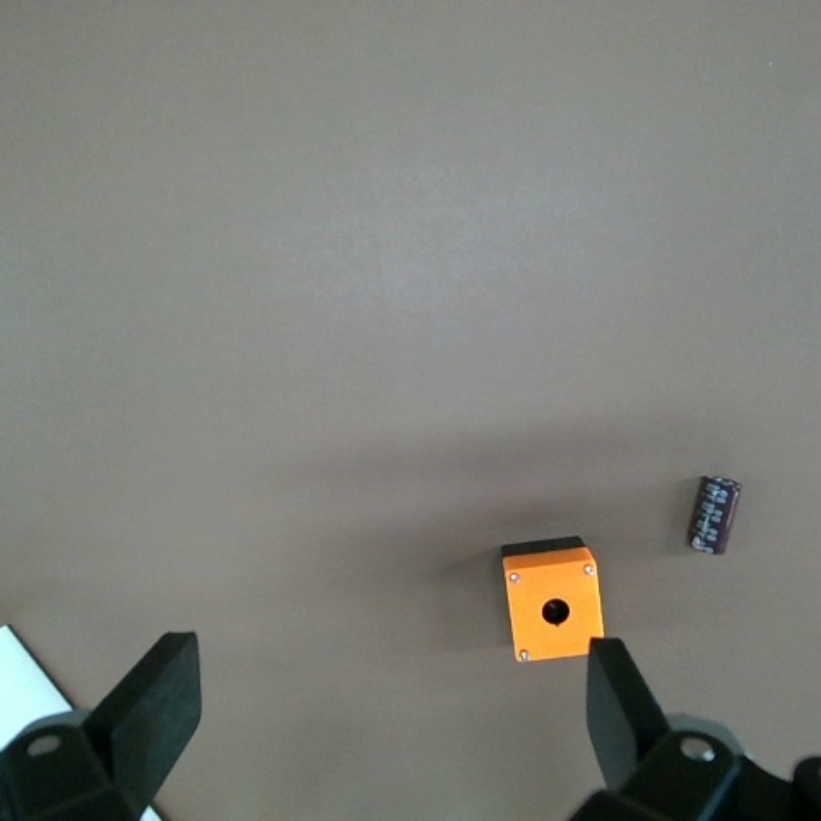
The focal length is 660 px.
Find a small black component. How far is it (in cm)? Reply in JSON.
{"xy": [714, 515], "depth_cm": 54.8}
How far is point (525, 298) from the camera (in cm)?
55.2
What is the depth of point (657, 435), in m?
0.565
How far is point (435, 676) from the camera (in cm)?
59.9
